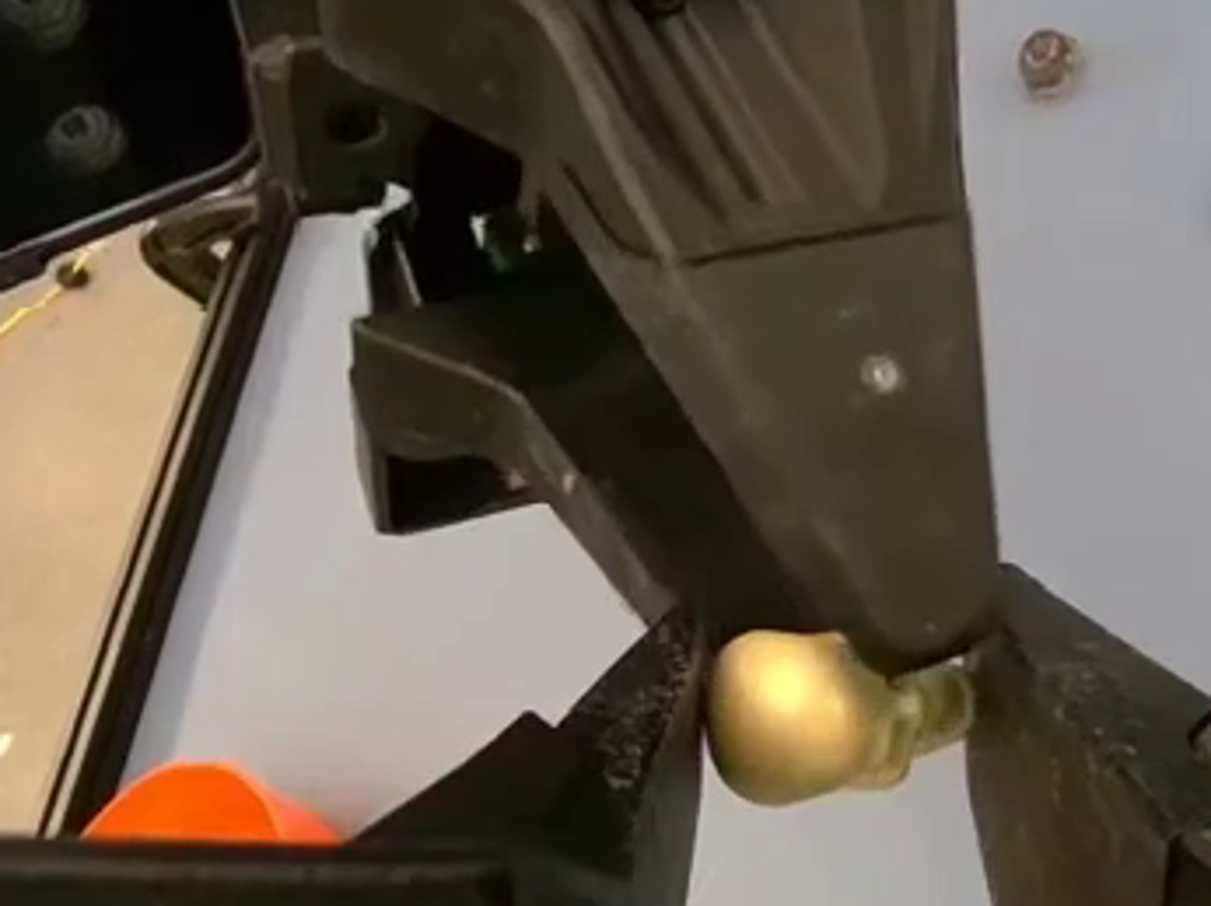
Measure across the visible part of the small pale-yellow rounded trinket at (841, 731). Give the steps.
Actual span ≈ 1.4 cm
Edges: (841, 634), (841, 792)
Apparent span = 792 - 634 = 158 px
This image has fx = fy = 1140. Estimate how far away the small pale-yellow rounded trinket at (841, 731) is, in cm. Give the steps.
Distance = focal length × actual span / apparent span = 1140 × 1.4 / 158 = 10.1 cm
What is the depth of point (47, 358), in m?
2.536
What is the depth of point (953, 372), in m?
0.100
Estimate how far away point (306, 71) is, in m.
0.128
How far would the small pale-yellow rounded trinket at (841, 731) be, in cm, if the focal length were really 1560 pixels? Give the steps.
Distance = focal length × actual span / apparent span = 1560 × 1.4 / 158 = 13.8 cm
